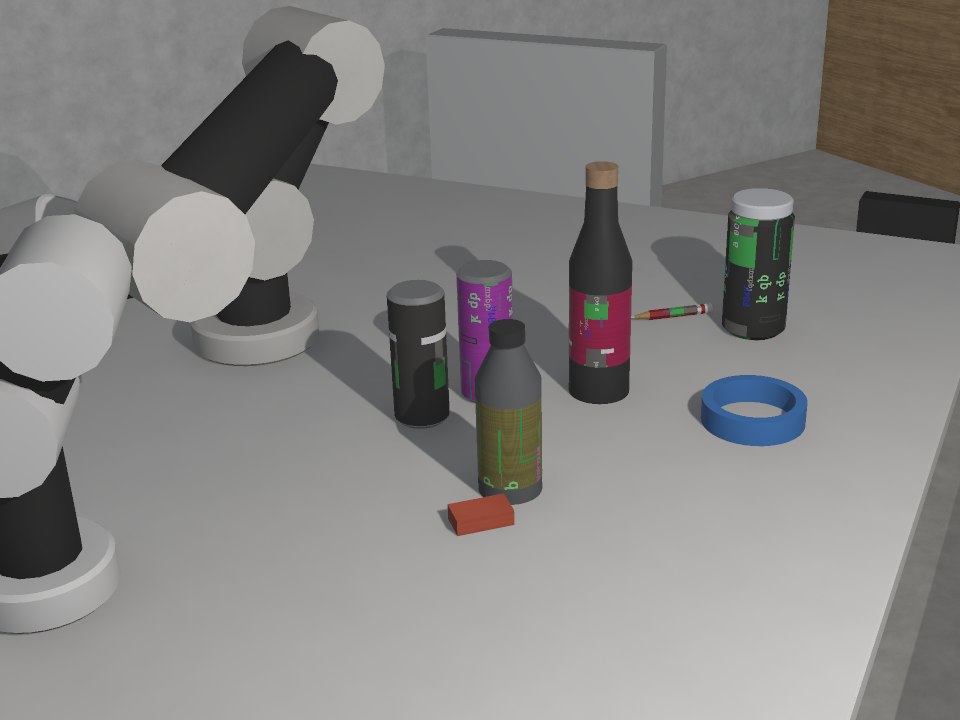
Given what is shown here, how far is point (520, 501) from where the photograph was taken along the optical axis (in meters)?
1.086

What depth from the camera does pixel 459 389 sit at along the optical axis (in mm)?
1281

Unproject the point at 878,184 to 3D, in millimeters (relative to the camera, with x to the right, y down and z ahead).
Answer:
(1445, -637, 4631)

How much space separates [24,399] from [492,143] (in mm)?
2294

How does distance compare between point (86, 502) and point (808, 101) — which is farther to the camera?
point (808, 101)

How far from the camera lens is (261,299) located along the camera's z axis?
52.77 inches

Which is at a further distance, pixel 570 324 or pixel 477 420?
pixel 570 324

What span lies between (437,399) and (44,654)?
42.7cm

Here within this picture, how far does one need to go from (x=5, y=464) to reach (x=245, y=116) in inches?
15.54

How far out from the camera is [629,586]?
38.48 inches

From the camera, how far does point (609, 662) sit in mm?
898

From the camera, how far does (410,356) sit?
1173mm

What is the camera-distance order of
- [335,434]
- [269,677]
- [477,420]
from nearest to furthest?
[269,677], [477,420], [335,434]

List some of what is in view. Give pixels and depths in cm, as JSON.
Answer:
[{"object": "bottle", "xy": [600, 295], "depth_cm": 119.4}]

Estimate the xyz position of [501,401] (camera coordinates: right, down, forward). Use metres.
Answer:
(0.018, 0.034, 1.043)

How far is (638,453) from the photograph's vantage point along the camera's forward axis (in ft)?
3.797

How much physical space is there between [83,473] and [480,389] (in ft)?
1.251

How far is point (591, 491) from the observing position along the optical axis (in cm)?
110.1
